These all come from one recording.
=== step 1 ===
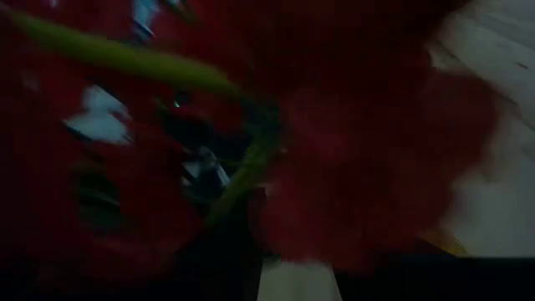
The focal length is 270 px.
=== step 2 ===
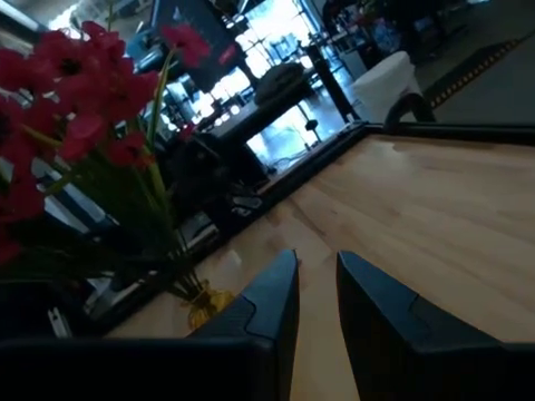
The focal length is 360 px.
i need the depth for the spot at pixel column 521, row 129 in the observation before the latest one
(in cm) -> 29 centimetres
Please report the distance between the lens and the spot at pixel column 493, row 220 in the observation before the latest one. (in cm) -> 26 centimetres
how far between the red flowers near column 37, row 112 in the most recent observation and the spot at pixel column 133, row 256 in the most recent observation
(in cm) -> 15 centimetres
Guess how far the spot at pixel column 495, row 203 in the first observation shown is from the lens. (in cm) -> 27 centimetres
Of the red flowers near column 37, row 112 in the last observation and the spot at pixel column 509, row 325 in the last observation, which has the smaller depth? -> The red flowers near column 37, row 112 in the last observation
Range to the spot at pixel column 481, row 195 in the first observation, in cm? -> 28 centimetres
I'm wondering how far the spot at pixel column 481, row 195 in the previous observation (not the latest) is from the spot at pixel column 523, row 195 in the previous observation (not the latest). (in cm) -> 3 centimetres
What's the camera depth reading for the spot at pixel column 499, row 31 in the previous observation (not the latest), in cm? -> 39 centimetres
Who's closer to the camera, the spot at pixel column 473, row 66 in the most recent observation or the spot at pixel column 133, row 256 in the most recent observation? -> The spot at pixel column 133, row 256 in the most recent observation
